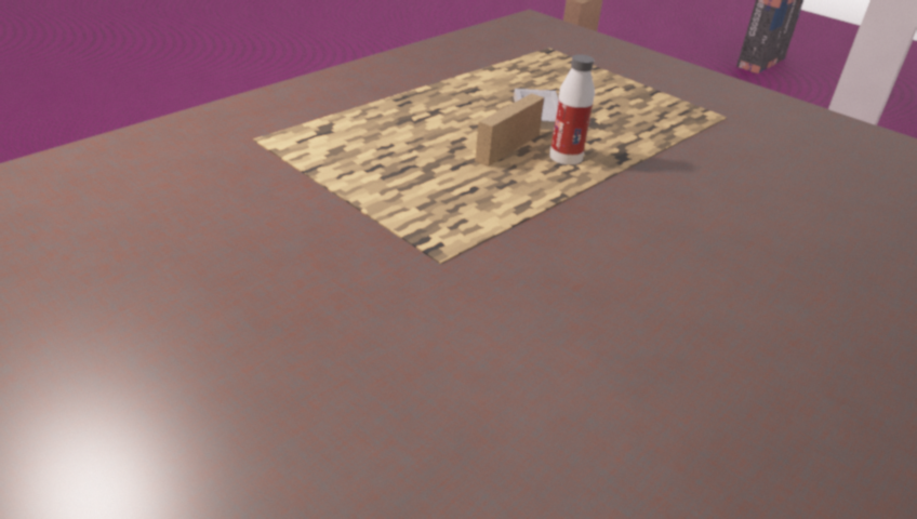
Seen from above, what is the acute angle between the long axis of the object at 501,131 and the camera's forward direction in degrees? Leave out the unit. 33
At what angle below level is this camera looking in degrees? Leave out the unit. 35
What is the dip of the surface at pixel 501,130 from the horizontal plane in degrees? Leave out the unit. 90
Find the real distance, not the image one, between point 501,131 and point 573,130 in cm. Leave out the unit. 10
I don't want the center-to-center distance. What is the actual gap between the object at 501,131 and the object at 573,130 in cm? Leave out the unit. 4
